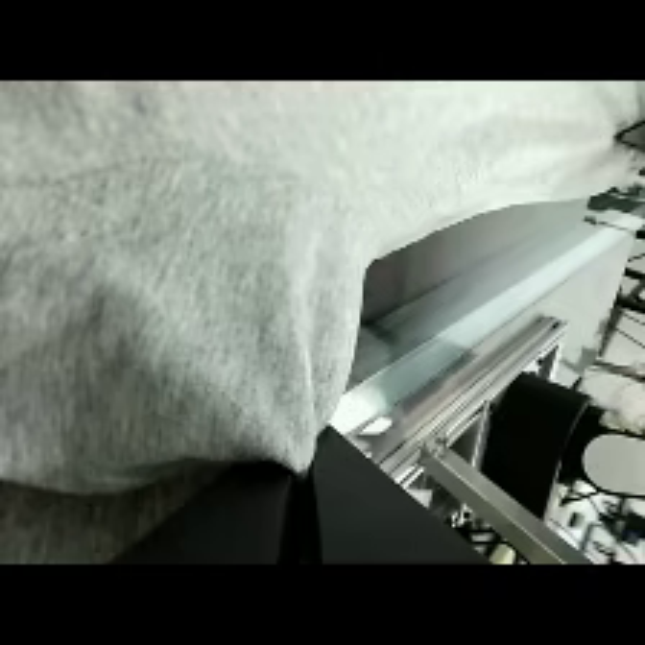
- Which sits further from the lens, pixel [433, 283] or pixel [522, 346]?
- Pixel [522, 346].
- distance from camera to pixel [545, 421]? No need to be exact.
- 648 millimetres.
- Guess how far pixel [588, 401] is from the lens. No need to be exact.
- 658 millimetres.
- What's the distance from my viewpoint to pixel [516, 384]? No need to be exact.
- 680 millimetres.
